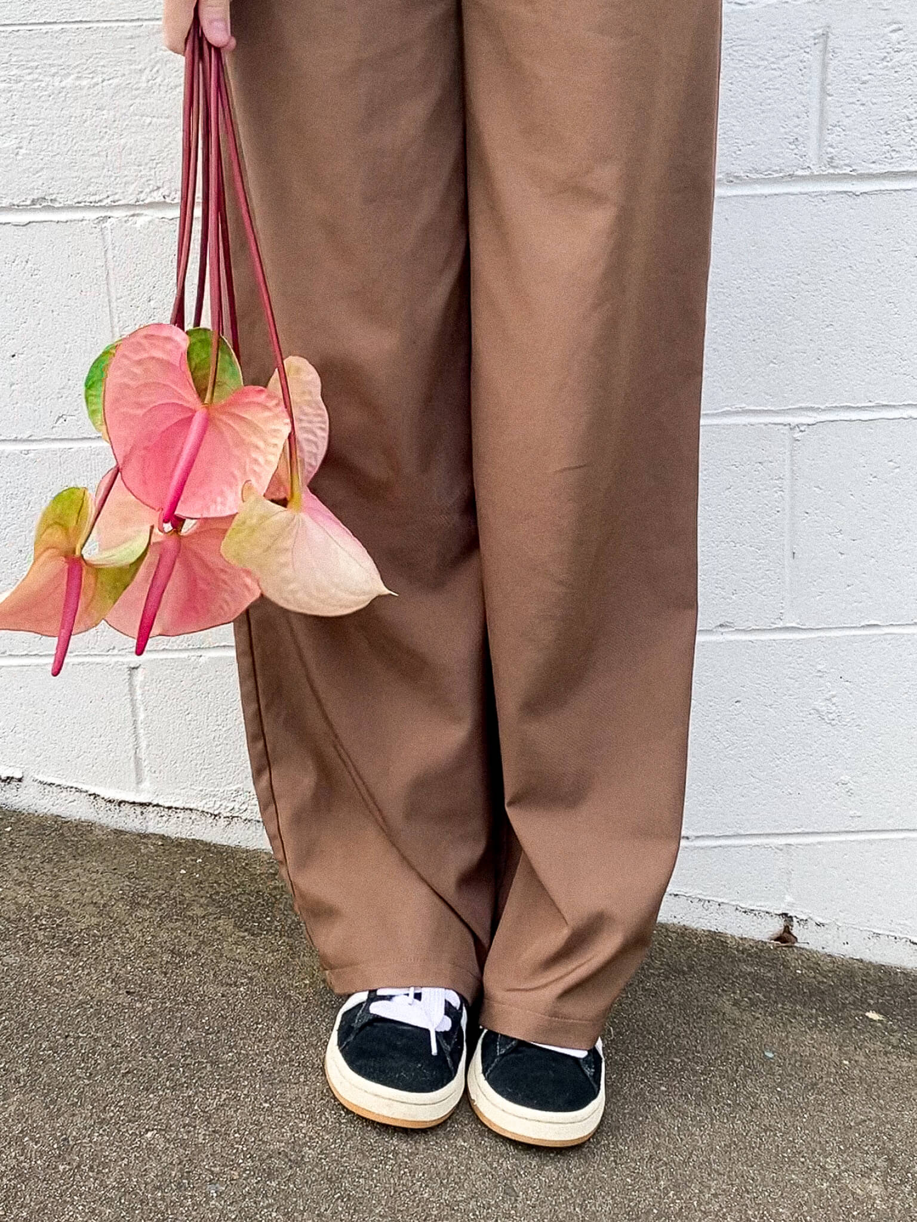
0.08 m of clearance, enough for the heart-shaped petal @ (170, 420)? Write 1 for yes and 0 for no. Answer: 0
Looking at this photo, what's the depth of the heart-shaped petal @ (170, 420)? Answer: The camera sees the heart-shaped petal @ (170, 420) at a depth of 1.23 m.
